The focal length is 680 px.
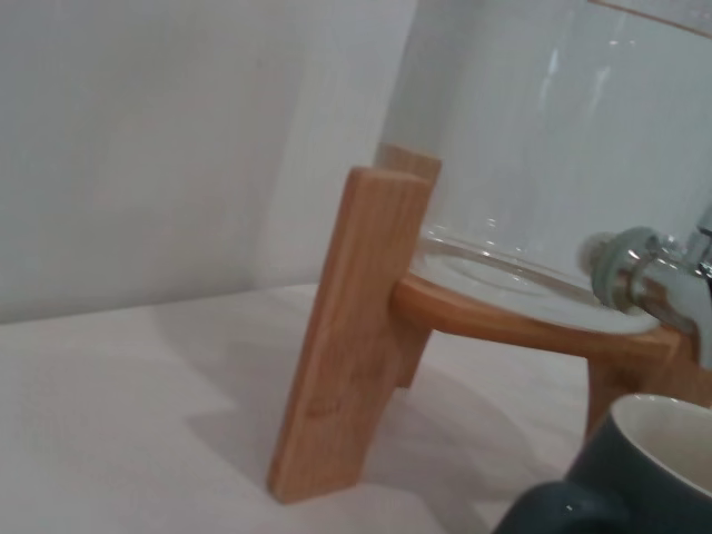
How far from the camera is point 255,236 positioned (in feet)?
1.68

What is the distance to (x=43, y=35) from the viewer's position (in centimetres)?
33.0

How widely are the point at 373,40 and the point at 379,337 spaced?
0.33m

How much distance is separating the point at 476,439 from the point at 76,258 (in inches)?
9.89

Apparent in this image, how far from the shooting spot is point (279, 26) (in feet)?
1.47

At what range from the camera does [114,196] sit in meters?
0.40

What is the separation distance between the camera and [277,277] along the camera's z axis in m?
0.55

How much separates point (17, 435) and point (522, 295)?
21.2cm

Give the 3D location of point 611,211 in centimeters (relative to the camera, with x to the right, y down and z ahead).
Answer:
(10.0, -2.2, 26.1)

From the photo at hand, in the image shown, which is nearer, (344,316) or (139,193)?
(344,316)

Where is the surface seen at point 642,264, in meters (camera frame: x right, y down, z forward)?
(0.106, -0.002, 0.247)

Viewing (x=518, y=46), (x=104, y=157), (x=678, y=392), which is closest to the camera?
(x=518, y=46)

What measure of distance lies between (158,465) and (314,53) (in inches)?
12.41

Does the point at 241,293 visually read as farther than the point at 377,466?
Yes

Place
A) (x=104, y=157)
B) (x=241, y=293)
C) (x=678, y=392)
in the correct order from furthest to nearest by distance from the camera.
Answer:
(x=241, y=293), (x=104, y=157), (x=678, y=392)

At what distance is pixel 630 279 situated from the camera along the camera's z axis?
24.9 centimetres

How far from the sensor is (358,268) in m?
0.25

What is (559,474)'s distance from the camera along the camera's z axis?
0.37m

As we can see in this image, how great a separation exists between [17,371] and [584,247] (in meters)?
0.26

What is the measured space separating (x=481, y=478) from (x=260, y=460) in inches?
4.46

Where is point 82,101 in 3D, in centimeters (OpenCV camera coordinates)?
(-14.0, -8.9, 36.0)

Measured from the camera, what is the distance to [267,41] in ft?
1.46

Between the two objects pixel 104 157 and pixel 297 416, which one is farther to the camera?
pixel 104 157
